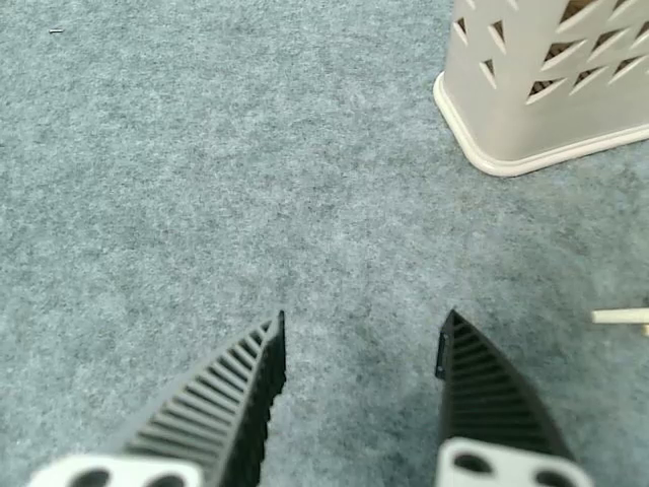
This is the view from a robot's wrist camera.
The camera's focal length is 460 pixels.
Which has the lower depth value, the spot at 599,386 or the spot at 162,177?
A. the spot at 162,177
B. the spot at 599,386
B.
Find the distance between the spot at 38,351 and the camera.
A. 17 cm
B. 12 cm
C. 24 cm
D. 8 cm
A.
From the spot at 390,430, how far is the spot at 38,351?
A. 4 cm
B. 2 cm
C. 7 cm
D. 13 cm
D.
Along the viewing direction, how far away is the spot at 593,228?
A. 2 cm
B. 18 cm
C. 4 cm
D. 8 cm
B.
So how far away from us is the spot at 390,430 in this picture?
A. 15 cm
B. 10 cm
A.
